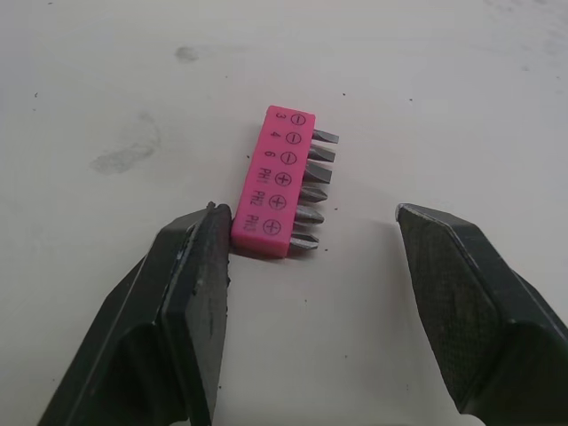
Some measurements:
How far away does the pink bit holder sit from the point where this was shot? In inches, please.

4.0 inches.

